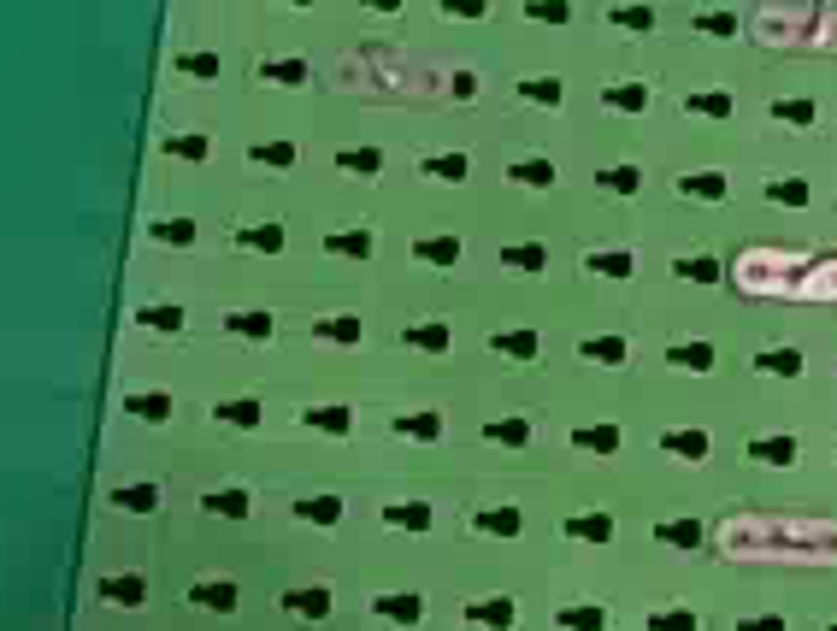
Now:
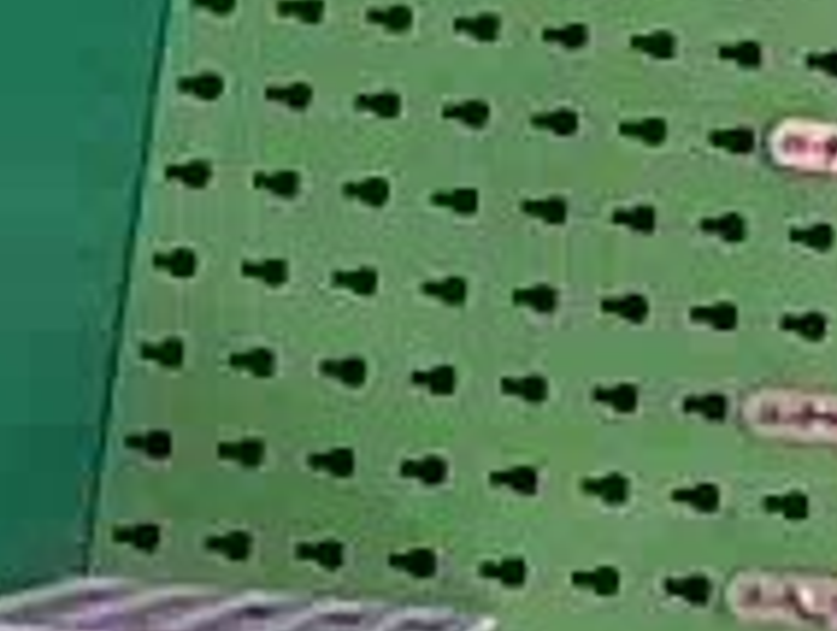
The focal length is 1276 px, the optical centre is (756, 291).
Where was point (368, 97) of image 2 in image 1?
[339, 238]
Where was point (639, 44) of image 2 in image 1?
[604, 179]
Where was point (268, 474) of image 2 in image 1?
[242, 617]
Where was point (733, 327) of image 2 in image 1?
[703, 454]
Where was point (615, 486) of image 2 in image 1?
[590, 616]
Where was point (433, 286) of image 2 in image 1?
[405, 422]
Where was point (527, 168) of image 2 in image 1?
[497, 302]
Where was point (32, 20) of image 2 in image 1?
[8, 179]
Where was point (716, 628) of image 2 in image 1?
out of view
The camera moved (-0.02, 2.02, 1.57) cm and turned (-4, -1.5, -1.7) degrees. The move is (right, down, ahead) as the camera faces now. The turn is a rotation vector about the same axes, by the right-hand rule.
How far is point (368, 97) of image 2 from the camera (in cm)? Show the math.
Match in image 1: (339, 238)
Lens distortion: small
Without the rotation = (339, 238) rotated by (4, 1.5, 1.7) degrees = (376, 137)
Parallax in y = 137 − 97 = 40 px
Pixels from centre = 137 − 291 = -154 px
Depth = (focal length × move down − pixels from centre × move ahead) ÷ parallax = (1276 × 2.02 − (-154) × 1.57) ÷ 40 = (2577.52 − (-241.78)) ÷ 40 = 2819.3 ÷ 40 = 70.5 cm
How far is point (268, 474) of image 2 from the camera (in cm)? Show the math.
Match in image 1: (242, 617)
Lens distortion: small
Without the rotation = (242, 617) rotated by (4, 1.5, 1.7) degrees = (280, 506)
Parallax in y = 506 − 474 = 32 px
Pixels from centre = 506 − 291 = 215 px
Depth = (focal length × move down − pixels from centre × move ahead) ÷ parallax = (1276 × 2.02 − 215 × 1.57) ÷ 32 = (2577.52 − 337.55) ÷ 32 = 2239.97 ÷ 32 = 70.0 cm
